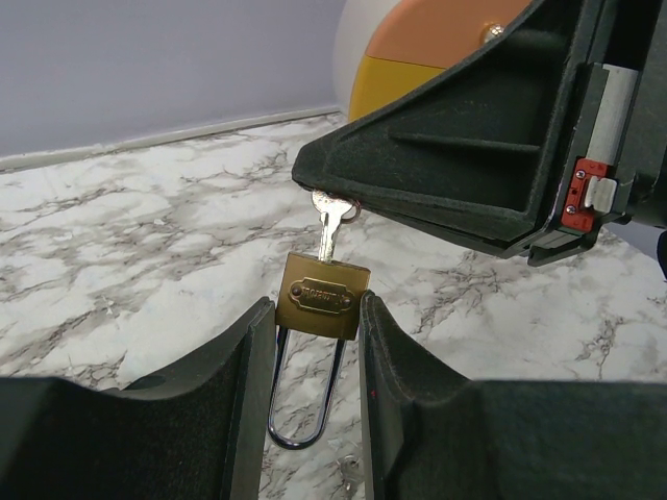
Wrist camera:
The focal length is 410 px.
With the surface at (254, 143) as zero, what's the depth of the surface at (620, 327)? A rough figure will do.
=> -6 inches
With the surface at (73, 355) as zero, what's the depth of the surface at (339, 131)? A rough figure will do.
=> -6 inches
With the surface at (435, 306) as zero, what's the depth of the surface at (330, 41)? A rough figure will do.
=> 9 inches
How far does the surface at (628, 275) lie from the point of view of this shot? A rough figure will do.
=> 20 inches
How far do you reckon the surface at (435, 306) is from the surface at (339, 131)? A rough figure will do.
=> 11 inches
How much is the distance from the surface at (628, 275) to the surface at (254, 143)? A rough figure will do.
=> 20 inches
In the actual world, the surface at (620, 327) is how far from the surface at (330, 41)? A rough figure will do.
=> 22 inches
